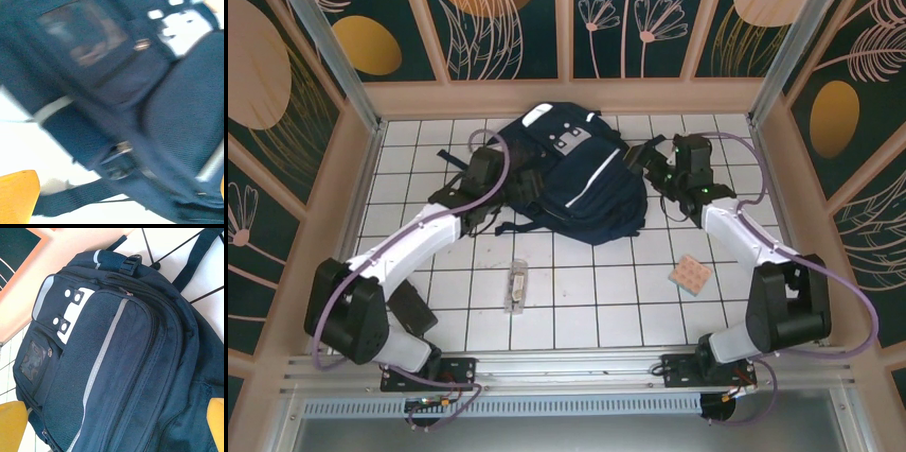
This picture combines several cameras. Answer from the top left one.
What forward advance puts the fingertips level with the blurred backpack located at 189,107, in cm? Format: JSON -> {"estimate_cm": 15.1}
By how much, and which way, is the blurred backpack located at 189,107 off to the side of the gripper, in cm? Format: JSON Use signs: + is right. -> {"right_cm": 7.9}
